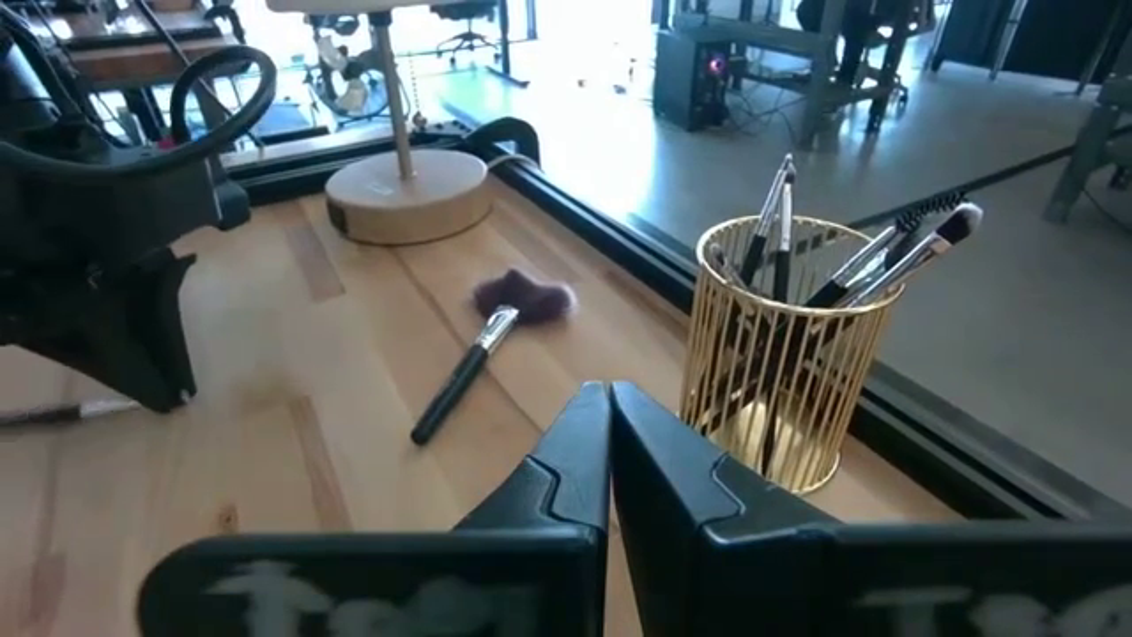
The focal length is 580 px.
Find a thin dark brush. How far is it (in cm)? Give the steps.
Pixel: (540, 299)
Edges: (474, 288), (571, 307)
Size in the image = √((571 - 474)² + (307 - 288)²) = 99 px
Physical size ≈ 6.9 cm
Depth = focal length · physical size / size in the image = 580 · 6.9 / 99 = 40.4 cm
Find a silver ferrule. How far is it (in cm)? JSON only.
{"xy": [504, 317], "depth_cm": 35.9}
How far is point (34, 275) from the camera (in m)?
0.252
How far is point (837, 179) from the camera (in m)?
2.698
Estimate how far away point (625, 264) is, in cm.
42.2
